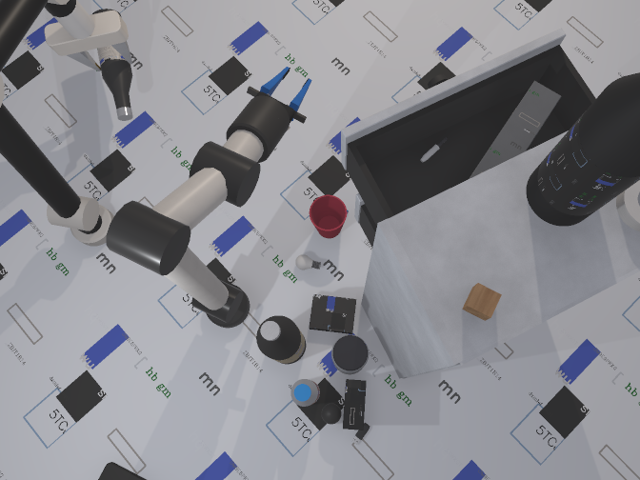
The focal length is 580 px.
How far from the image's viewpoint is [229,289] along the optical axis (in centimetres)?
110.3

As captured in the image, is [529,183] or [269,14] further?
[269,14]

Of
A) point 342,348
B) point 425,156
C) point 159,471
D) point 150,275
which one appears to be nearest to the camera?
point 425,156

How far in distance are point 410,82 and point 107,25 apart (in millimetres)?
654

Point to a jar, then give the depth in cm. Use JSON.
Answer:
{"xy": [350, 354], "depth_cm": 106.1}

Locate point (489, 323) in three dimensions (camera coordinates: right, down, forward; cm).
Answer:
(17.7, 8.7, 60.5)

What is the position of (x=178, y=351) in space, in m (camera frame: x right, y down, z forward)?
(-0.290, 0.230, 1.213)

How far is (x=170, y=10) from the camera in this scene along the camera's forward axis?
4.660ft

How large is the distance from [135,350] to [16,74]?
71.5 cm

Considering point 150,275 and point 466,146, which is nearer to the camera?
point 466,146

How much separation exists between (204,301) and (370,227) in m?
0.349

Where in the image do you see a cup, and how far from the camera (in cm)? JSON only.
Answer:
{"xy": [328, 215], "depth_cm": 127.0}

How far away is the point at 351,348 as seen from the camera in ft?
3.490

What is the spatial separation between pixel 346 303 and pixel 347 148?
1.790ft

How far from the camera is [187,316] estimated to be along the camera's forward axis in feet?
4.037

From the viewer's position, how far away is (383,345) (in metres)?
1.178

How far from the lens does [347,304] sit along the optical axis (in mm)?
1197

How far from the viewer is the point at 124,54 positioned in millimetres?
1190

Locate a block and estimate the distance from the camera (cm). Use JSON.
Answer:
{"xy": [482, 302], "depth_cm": 58.4}

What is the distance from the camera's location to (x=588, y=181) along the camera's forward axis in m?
0.513
